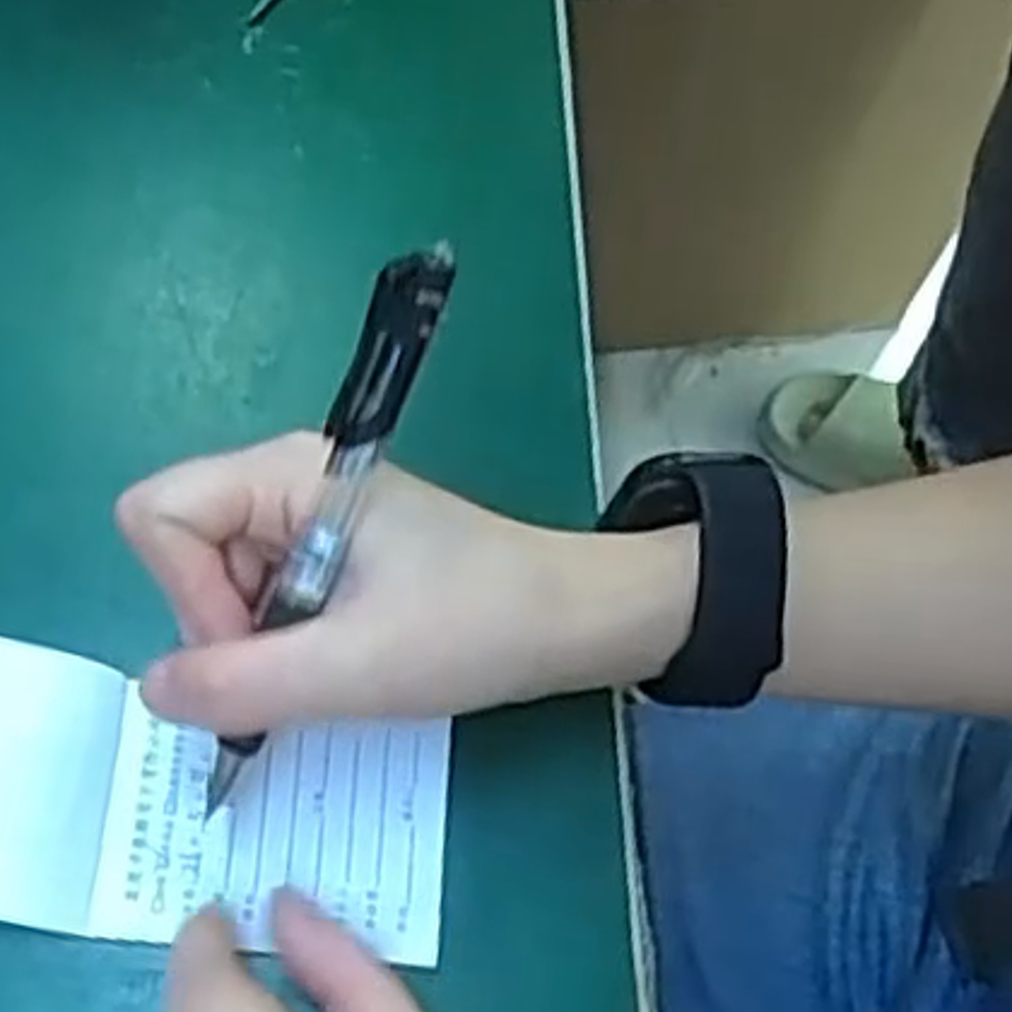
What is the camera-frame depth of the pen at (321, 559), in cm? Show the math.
Edges: (422, 249), (224, 804)
True span across the view ≈ 13.3 cm
Apparent span = √((422 − 224)² + (804 − 249)²) = 589 px
Focal length ≈ 1470 px
Depth = focal length × true span / apparent span = 1470 × 13.3 / 589 = 33.2 cm
